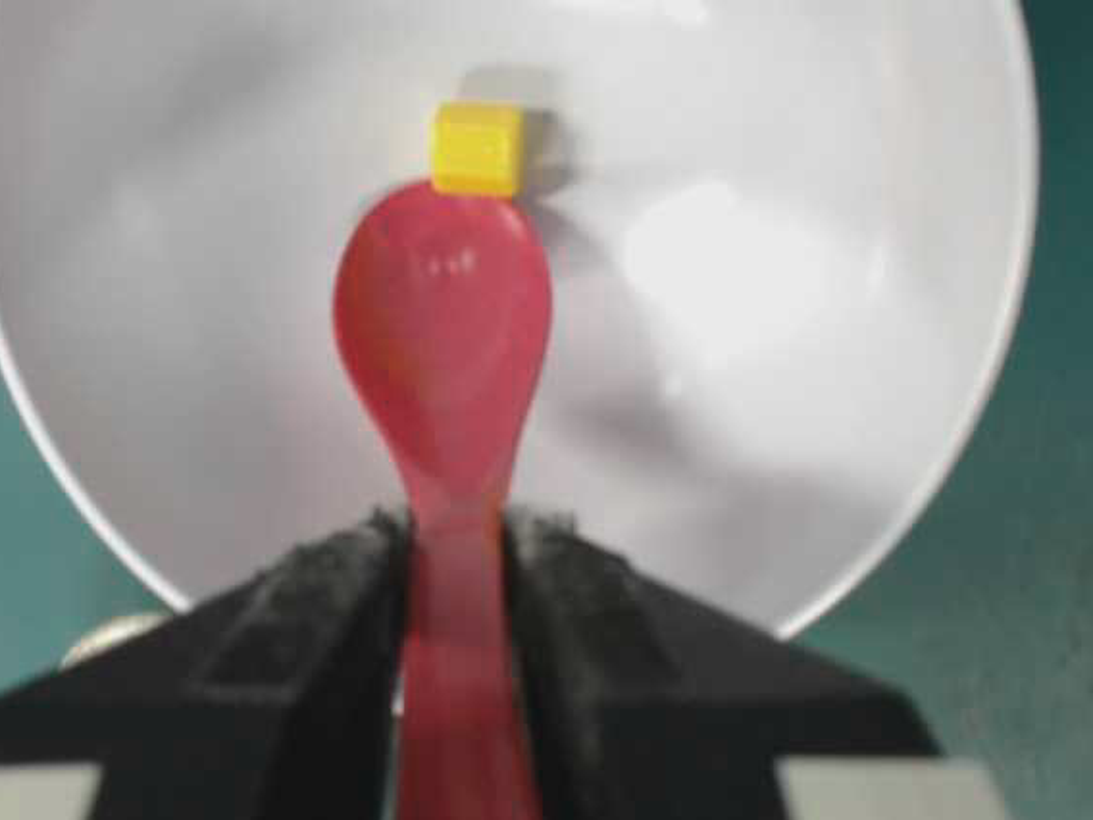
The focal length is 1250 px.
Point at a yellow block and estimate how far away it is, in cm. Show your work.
Pixel: (476, 147)
Endpoints: (475, 194), (483, 102)
Span in pixels = √((483 - 475)² + (194 - 102)²) = 92 px
True span ≈ 1.5 cm
Distance from the camera = focal length × true span / span in pixels = 1250 × 1.5 / 92 = 20.4 cm
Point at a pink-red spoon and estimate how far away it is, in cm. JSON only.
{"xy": [443, 347], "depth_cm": 17.8}
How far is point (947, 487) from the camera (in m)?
0.224
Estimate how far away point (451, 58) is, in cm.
20.4
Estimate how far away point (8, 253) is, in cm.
18.4
